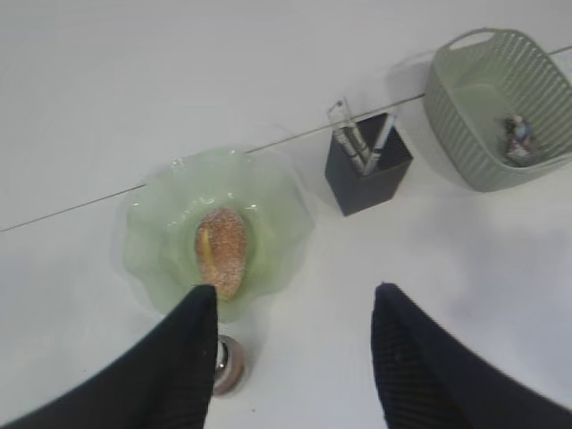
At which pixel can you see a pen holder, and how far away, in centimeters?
(366, 174), 54.9 centimetres
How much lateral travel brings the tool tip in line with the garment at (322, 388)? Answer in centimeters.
I can't tell, because I don't see any garment.
